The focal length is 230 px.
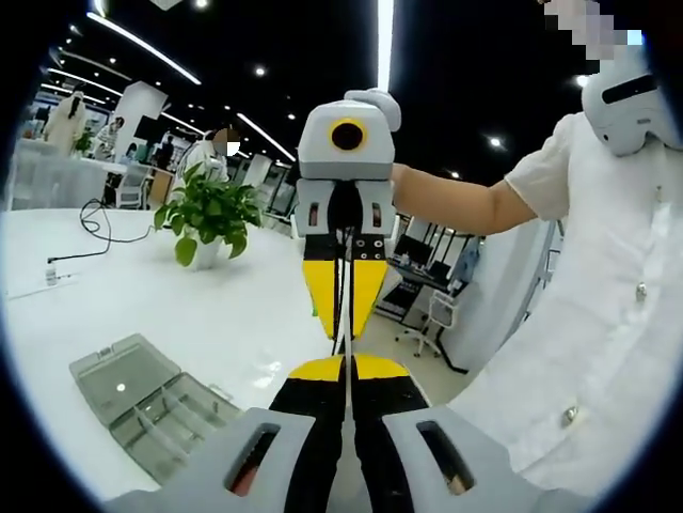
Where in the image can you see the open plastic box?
[121,382]

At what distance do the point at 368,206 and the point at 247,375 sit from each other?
35.5 cm

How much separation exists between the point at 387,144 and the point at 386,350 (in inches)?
88.32

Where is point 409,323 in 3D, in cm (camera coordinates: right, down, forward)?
(87.0, 94.0, 293.4)

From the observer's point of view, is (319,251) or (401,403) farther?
(319,251)

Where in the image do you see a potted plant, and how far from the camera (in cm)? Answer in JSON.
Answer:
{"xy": [208, 214], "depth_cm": 55.5}

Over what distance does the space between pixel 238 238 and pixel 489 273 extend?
8.171ft

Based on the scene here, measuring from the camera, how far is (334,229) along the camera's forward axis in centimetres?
16.5

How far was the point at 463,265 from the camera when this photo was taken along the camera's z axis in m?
2.56

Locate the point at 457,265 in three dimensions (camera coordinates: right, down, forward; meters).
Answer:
(1.473, 0.135, 2.734)

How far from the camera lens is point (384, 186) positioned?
0.18m

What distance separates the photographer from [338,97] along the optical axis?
320.7 cm

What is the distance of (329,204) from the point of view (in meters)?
0.17

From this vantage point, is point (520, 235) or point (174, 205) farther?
point (520, 235)

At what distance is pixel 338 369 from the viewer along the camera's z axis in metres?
0.09

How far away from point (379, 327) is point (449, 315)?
2.828 feet

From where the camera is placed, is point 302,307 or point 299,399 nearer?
point 299,399

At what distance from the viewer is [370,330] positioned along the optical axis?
2422mm

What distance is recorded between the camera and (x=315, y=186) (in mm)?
179
